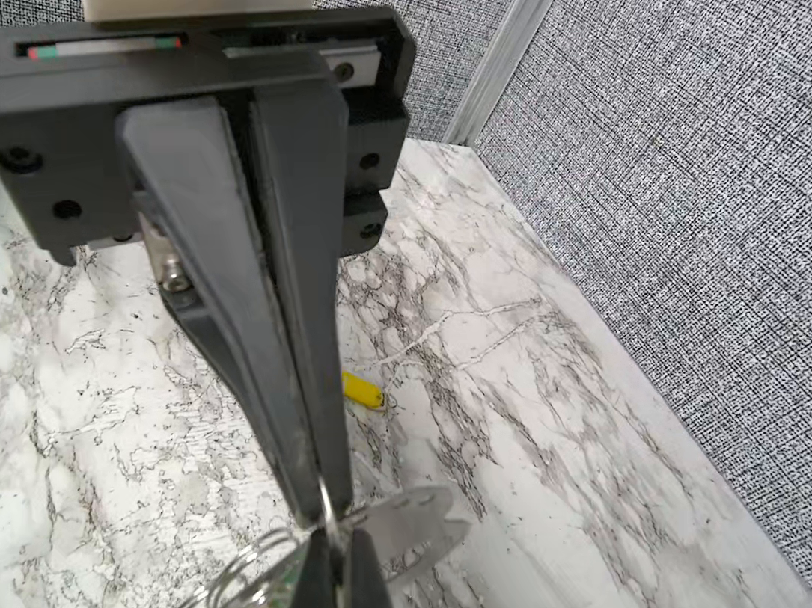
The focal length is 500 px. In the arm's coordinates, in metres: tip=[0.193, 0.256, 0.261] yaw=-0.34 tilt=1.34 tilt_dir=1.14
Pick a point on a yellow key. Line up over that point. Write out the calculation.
Yellow key: at (364, 392)
Going straight down, the gripper lands: below the image
Offset right in the image ≈ 0.110 m
Offset up in the image ≈ 0.230 m
Image right, in the arm's axes = (cos(yaw), sin(yaw)) = (cos(-0.34), sin(-0.34)) = (0.943, -0.333)
Image up, in the arm's axes = (-sin(yaw), cos(yaw)) = (0.333, 0.943)
Move = offset right * image right + offset up * image up = 0.110 * (0.943, -0.333) + 0.230 * (0.333, 0.943) = (0.180, 0.180) m
New position = tip + move = (0.193, 0.256) + (0.180, 0.180) = (0.373, 0.436) m
Length of the move = sqrt(0.180^2 + 0.180^2) = 0.255 m
Lined up before the move (within 0.02 m)? 0.255 >= 0.02, so no
